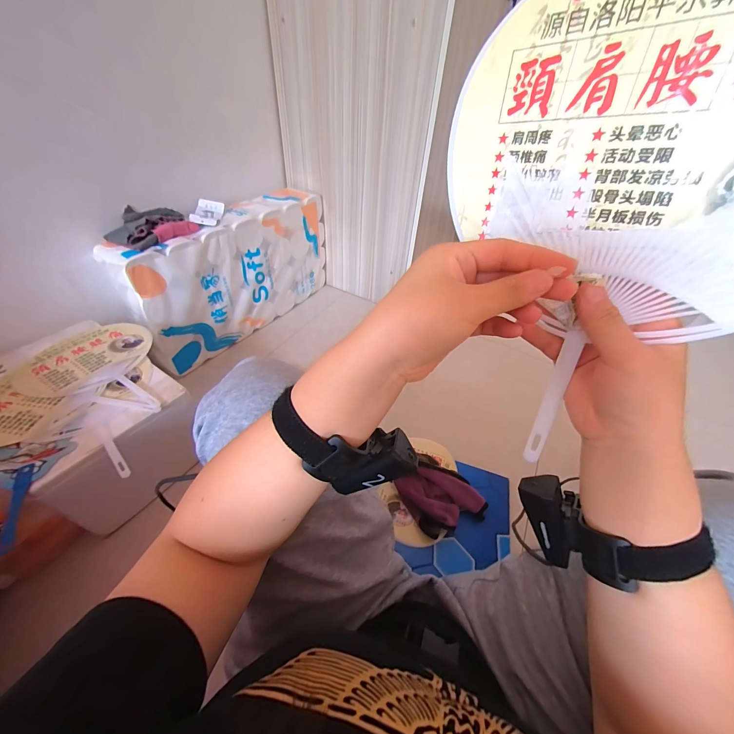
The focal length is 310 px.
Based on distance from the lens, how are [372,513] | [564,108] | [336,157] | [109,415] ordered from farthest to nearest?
[336,157] > [109,415] > [372,513] > [564,108]

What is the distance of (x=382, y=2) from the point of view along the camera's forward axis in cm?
65.6

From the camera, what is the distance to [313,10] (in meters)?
0.73

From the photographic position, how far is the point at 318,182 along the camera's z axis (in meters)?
0.99

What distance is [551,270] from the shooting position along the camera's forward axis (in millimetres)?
179

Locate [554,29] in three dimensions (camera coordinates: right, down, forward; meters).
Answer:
(0.105, -0.189, 0.174)

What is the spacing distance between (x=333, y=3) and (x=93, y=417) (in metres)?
1.00

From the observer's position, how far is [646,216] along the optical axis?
0.18 metres

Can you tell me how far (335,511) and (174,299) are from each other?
0.67 meters

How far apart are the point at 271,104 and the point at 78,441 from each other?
39.36 inches

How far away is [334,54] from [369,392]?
975mm

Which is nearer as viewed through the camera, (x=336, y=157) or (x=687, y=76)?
(x=687, y=76)

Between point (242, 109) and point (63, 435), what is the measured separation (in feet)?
3.12

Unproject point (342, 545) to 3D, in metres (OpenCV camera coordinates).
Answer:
(-0.025, 0.182, 0.317)

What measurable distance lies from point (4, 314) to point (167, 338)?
269 millimetres

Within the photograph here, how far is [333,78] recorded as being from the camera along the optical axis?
799 mm

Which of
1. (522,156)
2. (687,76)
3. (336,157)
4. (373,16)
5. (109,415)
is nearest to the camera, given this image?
(687,76)

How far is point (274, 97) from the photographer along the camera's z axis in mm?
901

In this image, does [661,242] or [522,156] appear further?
[522,156]

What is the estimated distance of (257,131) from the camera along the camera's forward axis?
943 mm

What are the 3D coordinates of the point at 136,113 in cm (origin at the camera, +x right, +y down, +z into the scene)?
(-53.0, -58.3, 71.5)

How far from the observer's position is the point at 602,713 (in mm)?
227
